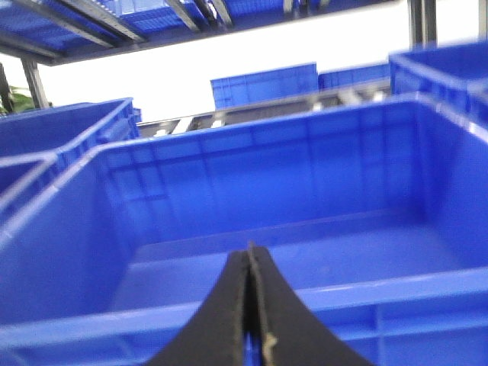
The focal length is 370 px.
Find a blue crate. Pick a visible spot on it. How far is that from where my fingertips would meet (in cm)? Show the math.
Where the fingertips would meet: at (251, 277), depth: about 11.7 cm
Blue crate: at (275, 84), depth: about 150.3 cm
Forward = object depth - fingertip depth = 150.3 - 11.7 = 138.6 cm
Right of the fingertips: about 13.2 cm
Down from the fingertips: about -39.2 cm
Distance = sqrt(forward^2 + right^2 + down^2) = sqrt(138.6^2 + 13.2^2 + (-39.2)^2) = 144.6 cm
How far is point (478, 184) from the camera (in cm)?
34.5
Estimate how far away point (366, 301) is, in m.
0.18
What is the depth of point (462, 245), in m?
0.39
